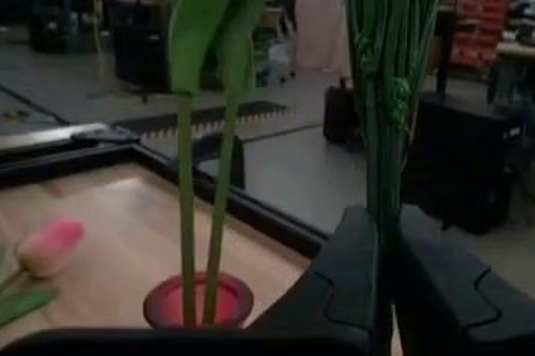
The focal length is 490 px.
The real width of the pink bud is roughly 27 mm.
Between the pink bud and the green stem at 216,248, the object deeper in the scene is the pink bud.
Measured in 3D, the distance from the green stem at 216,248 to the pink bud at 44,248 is 230 mm.
